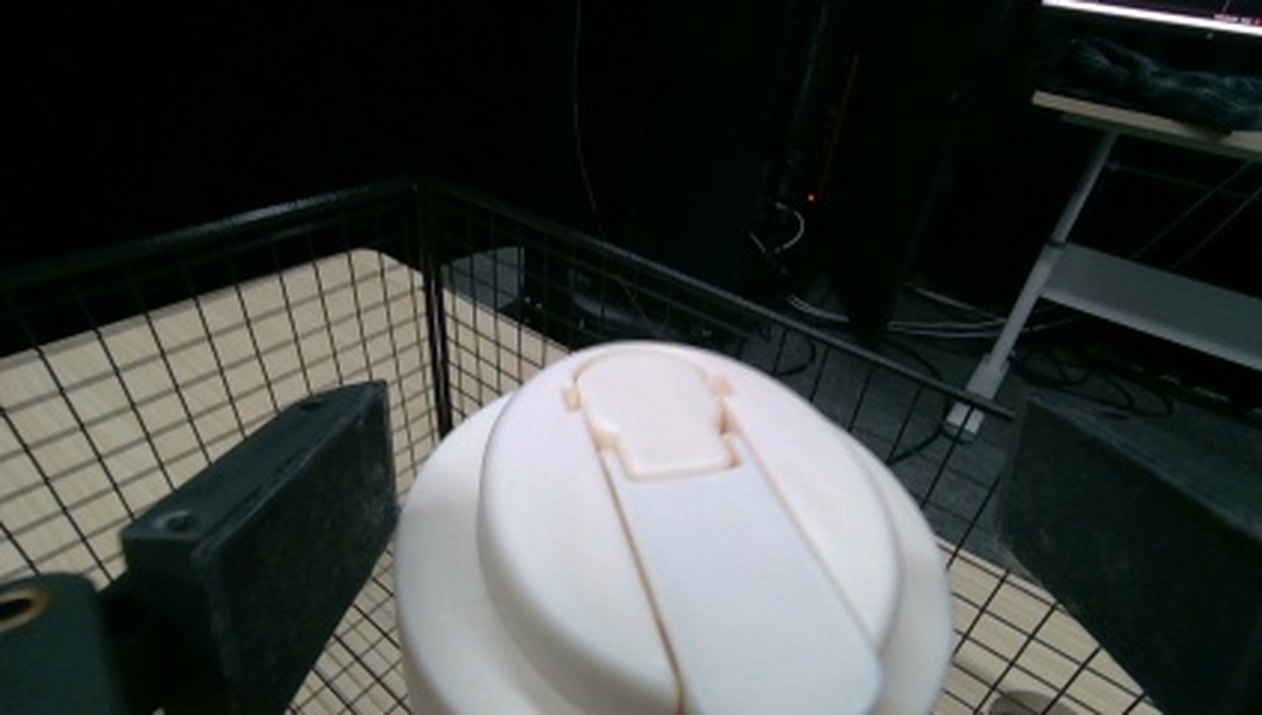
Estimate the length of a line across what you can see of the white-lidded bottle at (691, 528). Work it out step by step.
Real size ~ 8.0 cm
Edge pixels: (397, 528), (930, 528)
Size in pixels = 930 - 397 = 533 px
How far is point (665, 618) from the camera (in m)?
0.077
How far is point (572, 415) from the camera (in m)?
0.107
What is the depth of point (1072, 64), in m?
1.067
